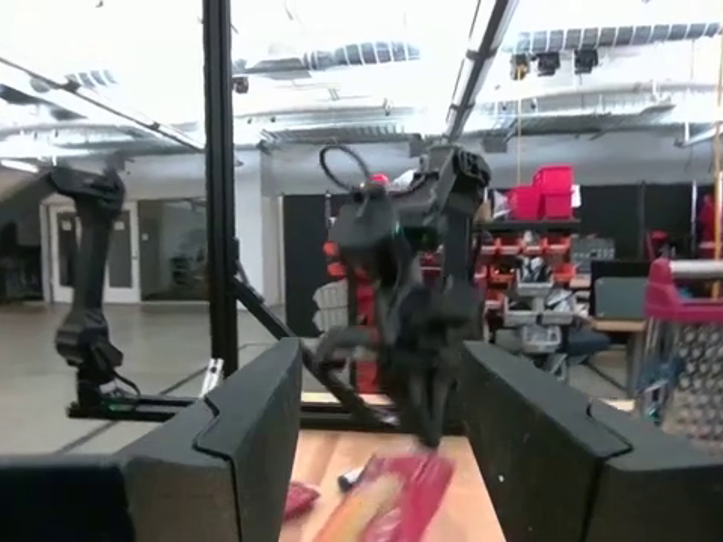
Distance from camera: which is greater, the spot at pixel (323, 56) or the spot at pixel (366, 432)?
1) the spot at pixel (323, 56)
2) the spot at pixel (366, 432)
1)
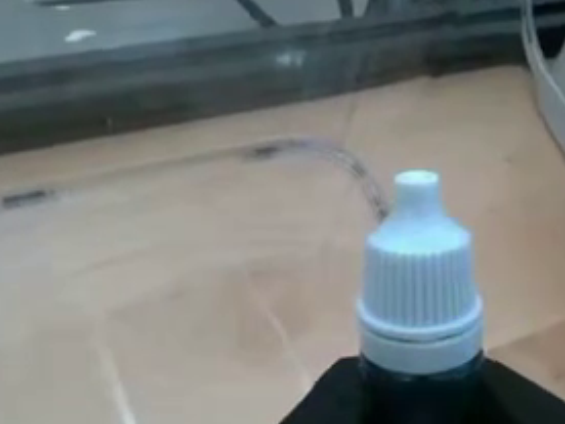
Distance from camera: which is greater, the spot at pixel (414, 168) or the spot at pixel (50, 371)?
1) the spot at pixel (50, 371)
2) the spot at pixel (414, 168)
2)
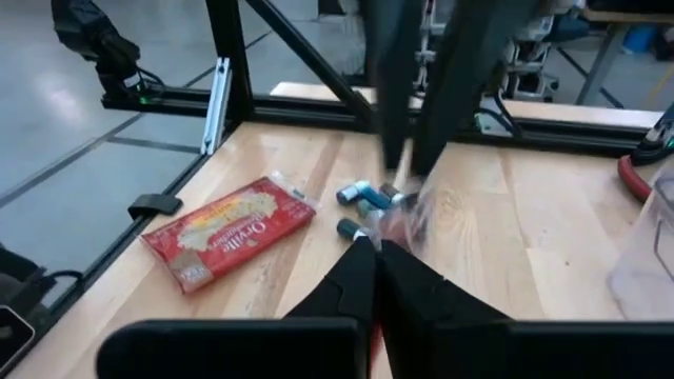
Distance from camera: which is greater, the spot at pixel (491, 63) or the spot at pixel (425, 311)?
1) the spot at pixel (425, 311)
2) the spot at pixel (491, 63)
2)
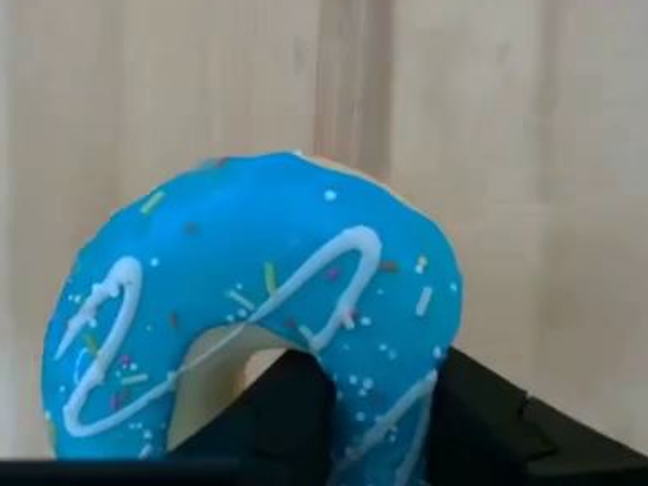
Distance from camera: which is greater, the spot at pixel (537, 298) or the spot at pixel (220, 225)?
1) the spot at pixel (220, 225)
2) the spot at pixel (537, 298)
2)
